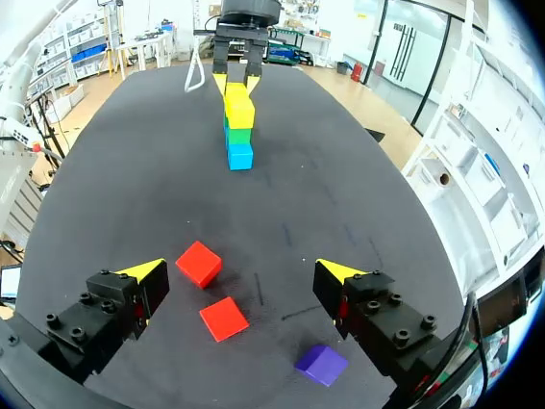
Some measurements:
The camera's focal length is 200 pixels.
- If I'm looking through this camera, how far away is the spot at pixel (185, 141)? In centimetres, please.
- Looks like 30 centimetres.
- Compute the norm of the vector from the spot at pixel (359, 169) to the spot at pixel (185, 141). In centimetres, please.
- About 31 centimetres, straight-line.
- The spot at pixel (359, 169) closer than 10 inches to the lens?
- Nope
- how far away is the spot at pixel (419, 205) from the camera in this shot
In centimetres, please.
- It's 32 centimetres away.
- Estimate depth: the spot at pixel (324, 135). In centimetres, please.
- I'd estimate 39 centimetres.
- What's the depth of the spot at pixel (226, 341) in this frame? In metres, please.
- Looks like 0.15 metres.
